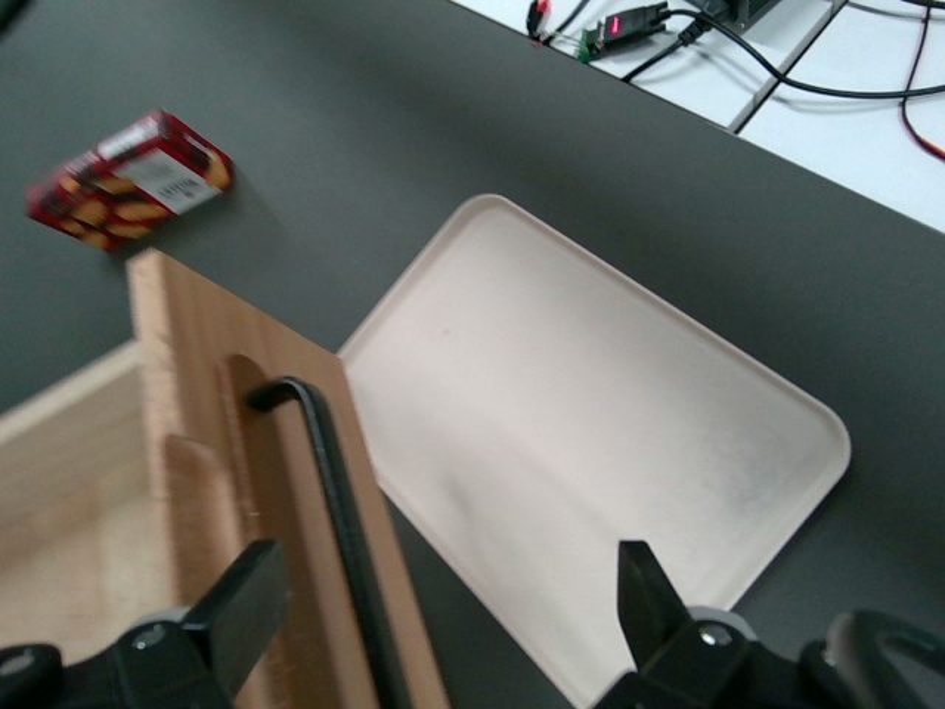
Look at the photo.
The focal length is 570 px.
Please work out how wide the tray at column 552, row 417 is. Measure in cm. No need to be exact.

38 centimetres

